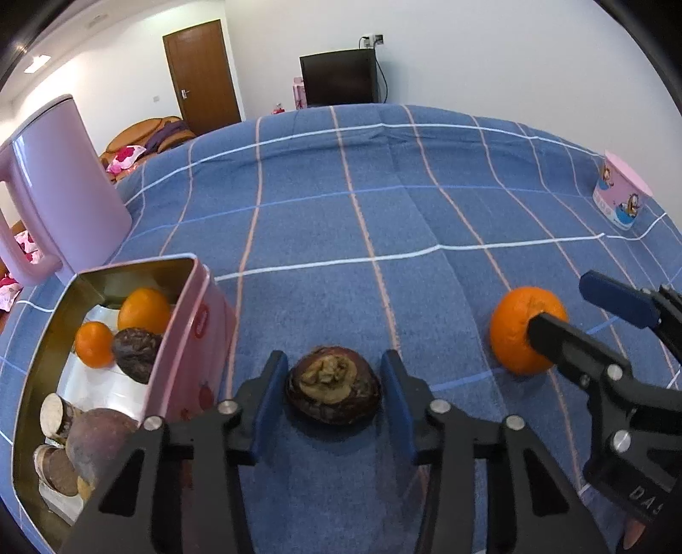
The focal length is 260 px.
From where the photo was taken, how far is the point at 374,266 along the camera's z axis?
0.165m

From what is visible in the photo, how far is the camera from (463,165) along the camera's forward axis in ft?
0.793

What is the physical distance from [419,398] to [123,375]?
0.176 meters

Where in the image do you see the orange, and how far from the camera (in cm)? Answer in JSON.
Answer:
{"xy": [522, 337], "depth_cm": 9.7}

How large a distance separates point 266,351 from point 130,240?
0.788 ft

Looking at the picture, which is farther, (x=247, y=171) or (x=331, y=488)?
(x=247, y=171)

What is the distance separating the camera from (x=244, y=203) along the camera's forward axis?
0.234 meters

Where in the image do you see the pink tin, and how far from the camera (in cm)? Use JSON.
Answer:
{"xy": [188, 341], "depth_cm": 10.0}

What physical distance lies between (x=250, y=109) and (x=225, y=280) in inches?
156.08

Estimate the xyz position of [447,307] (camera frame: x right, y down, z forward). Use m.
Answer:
(0.065, 0.010, 0.139)

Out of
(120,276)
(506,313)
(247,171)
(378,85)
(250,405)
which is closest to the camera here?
(250,405)

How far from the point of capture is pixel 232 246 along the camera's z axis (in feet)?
0.631

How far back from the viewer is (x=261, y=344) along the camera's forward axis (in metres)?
0.137

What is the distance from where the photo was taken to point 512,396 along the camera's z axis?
0.332 feet

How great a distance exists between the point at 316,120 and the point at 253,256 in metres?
0.181

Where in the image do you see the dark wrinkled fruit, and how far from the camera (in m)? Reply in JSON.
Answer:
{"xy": [333, 391], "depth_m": 0.098}

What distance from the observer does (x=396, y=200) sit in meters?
0.213

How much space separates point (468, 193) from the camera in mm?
220

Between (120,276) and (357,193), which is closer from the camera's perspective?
(120,276)

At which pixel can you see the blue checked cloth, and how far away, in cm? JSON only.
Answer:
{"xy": [341, 222], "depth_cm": 19.8}

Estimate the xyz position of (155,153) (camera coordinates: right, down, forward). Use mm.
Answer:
(-1980, -1538, 2098)
